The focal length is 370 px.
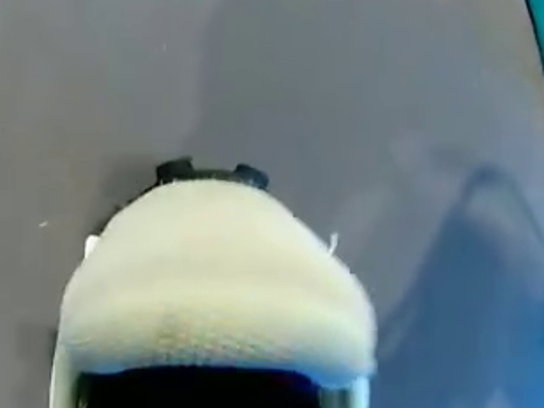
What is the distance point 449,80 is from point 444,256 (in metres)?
0.104

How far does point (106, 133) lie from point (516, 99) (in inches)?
10.44

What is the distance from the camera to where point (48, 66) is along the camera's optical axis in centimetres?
14.2

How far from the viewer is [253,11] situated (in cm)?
17.2

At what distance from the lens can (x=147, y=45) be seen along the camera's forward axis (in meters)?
0.156

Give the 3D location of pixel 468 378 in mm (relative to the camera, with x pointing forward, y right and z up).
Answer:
(186, 124, -106)

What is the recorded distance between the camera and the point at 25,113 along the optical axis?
138mm

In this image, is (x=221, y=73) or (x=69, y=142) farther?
(x=221, y=73)

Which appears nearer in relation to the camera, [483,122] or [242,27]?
[242,27]

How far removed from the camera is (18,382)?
12.5cm

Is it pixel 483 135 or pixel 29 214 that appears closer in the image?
pixel 29 214

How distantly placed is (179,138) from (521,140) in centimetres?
22.6

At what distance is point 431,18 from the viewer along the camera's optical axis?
0.674 ft

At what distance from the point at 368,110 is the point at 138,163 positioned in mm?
115

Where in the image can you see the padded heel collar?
(216, 285)

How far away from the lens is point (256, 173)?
0.522ft

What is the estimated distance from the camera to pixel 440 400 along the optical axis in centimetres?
17.9

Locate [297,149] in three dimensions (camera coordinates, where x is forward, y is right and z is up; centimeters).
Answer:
(16.9, 1.2, 2.5)
